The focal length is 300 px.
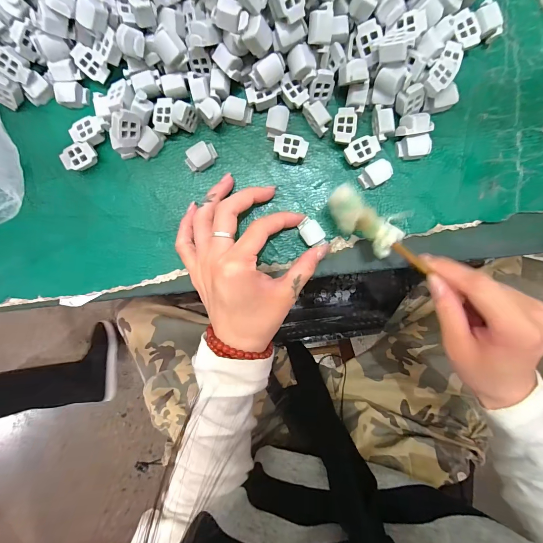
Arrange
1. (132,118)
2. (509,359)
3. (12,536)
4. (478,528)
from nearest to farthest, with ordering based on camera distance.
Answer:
(509,359)
(132,118)
(478,528)
(12,536)

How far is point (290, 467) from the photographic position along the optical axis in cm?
35.1

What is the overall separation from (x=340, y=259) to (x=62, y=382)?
1.146 m

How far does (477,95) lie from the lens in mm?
244

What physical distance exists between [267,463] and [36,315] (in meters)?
1.217

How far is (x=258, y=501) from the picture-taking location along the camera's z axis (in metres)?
0.308

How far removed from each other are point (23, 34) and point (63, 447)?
4.868 feet

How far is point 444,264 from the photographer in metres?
0.214

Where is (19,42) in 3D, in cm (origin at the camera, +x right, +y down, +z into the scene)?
(-19.5, -17.8, 23.2)

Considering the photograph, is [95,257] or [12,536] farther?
[12,536]

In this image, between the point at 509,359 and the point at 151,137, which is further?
the point at 151,137

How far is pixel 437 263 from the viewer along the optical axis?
0.217 metres

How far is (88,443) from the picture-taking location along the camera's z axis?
1.196m

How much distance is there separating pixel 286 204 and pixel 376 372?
13.02 inches

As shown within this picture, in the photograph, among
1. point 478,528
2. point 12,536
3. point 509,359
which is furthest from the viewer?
point 12,536

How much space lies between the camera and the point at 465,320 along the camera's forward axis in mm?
213

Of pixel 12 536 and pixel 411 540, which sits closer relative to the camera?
pixel 411 540

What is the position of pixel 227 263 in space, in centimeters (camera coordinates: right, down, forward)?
(-3.1, -0.6, 21.1)

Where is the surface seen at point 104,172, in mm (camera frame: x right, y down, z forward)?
(-148, -88, 265)

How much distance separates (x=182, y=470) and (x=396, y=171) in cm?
33.4

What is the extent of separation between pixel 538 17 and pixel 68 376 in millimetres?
1321

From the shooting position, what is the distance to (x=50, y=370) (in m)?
1.007

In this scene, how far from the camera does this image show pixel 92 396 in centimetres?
100.5
